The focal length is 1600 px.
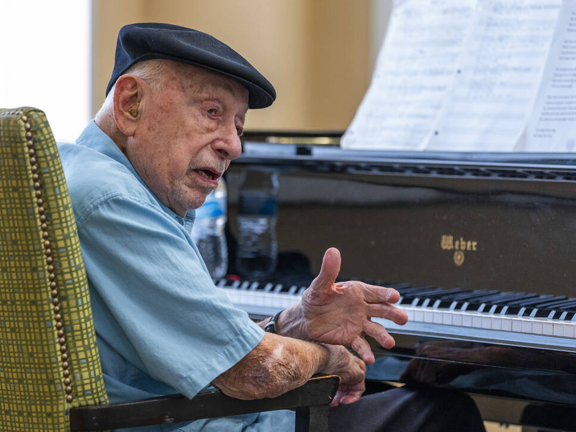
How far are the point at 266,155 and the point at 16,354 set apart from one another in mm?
2202

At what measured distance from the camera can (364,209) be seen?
4189 millimetres

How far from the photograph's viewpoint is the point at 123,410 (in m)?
2.33

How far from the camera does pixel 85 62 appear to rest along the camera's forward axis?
7460mm

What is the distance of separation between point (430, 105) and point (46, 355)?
8.62 feet

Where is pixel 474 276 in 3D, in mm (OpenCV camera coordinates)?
(447, 145, 3837)

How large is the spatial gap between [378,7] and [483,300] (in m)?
4.45

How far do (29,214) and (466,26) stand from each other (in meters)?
2.93

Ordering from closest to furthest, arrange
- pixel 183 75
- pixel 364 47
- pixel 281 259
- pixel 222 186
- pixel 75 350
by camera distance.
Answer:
pixel 75 350, pixel 183 75, pixel 281 259, pixel 222 186, pixel 364 47

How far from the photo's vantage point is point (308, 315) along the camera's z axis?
3015 millimetres

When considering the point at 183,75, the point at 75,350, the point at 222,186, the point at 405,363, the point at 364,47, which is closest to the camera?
the point at 75,350

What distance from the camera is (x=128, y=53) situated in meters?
2.81

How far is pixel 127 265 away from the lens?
2.36m

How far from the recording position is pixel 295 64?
27.8ft

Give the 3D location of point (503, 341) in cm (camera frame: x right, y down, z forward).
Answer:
(44, 26, 326)

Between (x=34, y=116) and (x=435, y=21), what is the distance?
3006mm

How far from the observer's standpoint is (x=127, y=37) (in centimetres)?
278

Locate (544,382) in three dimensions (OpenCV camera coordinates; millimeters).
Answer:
(511, 333, 3198)

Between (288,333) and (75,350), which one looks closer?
(75,350)

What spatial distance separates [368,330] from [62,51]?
452 centimetres

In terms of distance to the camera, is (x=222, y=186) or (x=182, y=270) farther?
(x=222, y=186)

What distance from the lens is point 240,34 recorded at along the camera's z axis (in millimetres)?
8415

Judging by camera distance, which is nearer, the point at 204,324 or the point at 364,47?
the point at 204,324
